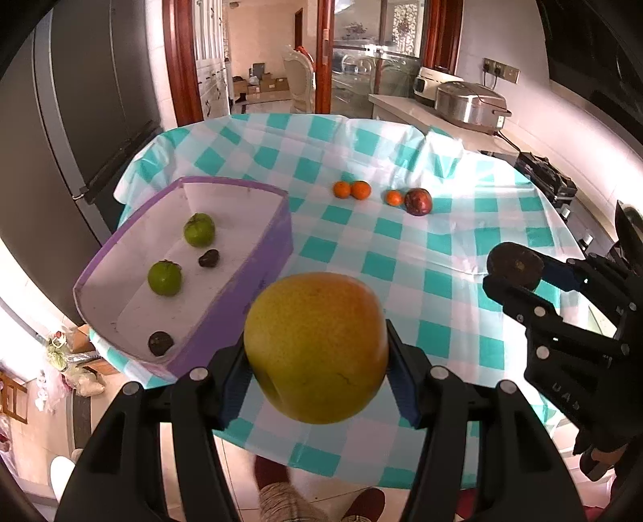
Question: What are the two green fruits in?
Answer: the purple and white box

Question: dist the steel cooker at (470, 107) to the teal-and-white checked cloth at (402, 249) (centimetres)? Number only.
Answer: 79.6

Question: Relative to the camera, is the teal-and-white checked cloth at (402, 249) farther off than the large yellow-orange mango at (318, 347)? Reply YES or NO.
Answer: YES

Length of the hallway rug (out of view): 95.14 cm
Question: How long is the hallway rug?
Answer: 95.14 cm

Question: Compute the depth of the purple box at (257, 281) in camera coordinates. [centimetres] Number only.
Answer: 31.9

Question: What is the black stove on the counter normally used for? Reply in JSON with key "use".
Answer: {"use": "cooking food"}

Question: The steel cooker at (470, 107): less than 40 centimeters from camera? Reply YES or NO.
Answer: NO

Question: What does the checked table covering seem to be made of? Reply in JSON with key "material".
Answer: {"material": "fabric"}

